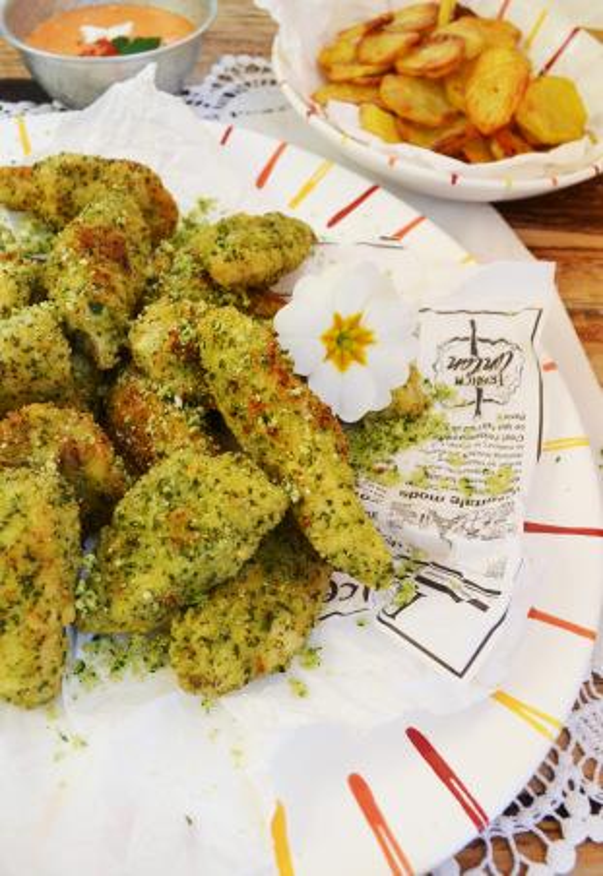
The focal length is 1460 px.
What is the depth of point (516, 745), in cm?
33.5
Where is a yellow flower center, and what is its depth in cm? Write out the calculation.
Location: (346, 342)
Opposite edges: (338, 369), (355, 314)
Apparent span = sqrt((355 - 338)^2 + (369 - 314)^2) = 58 px
True span: about 1.5 cm
Depth = focal length * true span / apparent span = 1460 * 1.5 / 58 = 37.8 cm
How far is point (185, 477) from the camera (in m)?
0.345
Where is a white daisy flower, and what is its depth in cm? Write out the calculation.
Location: (349, 338)
Opposite edges: (328, 268), (371, 409)
Apparent span = sqrt((371 - 328)^2 + (409 - 268)^2) = 147 px
True span: about 3.9 cm
Depth = focal length * true span / apparent span = 1460 * 3.9 / 147 = 38.7 cm
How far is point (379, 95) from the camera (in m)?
0.502
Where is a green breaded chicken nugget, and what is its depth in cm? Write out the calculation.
Location: (291, 440)
Opposite edges: (210, 311), (380, 586)
Apparent span = sqrt((380 - 210)^2 + (586 - 311)^2) = 323 px
True span: about 8.1 cm
Depth = focal length * true span / apparent span = 1460 * 8.1 / 323 = 36.6 cm
